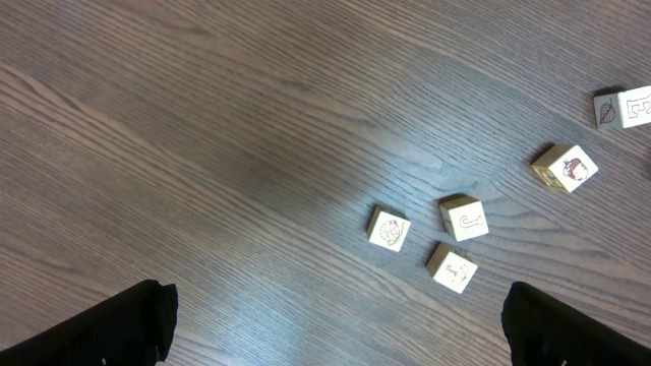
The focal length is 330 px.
In a mirrored, selfie-style preview of this shot, which way from the small wooden cube at <462, 209> is the pale wooden cube at <623, 108>: left or right?
Answer: Left.
Counting pixel columns from the left edge, does the red drawing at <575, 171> sit in a lower-numbered column than the small wooden cube at <462, 209>?
Answer: No.
If objects in the photo were listed from top to bottom, which of the pale wooden cube at <623, 108> or the red drawing would come later?
Answer: The red drawing.
